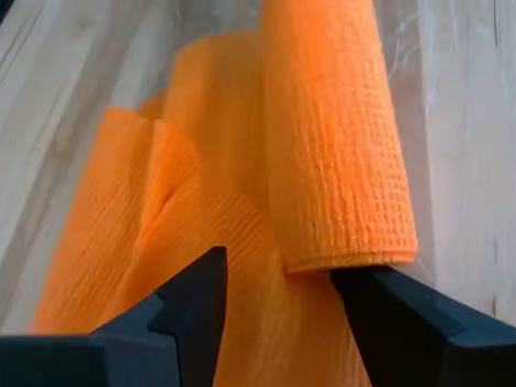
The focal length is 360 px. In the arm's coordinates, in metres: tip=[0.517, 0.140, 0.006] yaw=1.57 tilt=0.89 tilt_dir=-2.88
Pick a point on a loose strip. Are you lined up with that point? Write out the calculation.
Loose strip: at (169, 209)
Where the gripper would land, going straight down: (287, 261)
Error right in the picture ≈ -0.045 m
Error up in the picture ≈ 0.025 m
Picture right, in the arm's axes = (cos(yaw), sin(yaw)) = (cos(1.57), sin(1.57)) = (0.001, 1.000)
Picture up, in the arm's axes = (-sin(yaw), cos(yaw)) = (-1.000, 0.001)
Move = error right × picture right + error up × picture up = -0.045 × (0.001, 1.000) + 0.025 × (-1.000, 0.001) = (-0.025, -0.045) m
New position = tip + move = (0.517, 0.140) + (-0.025, -0.045) = (0.492, 0.095) m
Distance to move = √((-0.025)² + (-0.045)²) = 0.051 m
Lined up (within 0.02 m)? 0.051 ≥ 0.02, so no
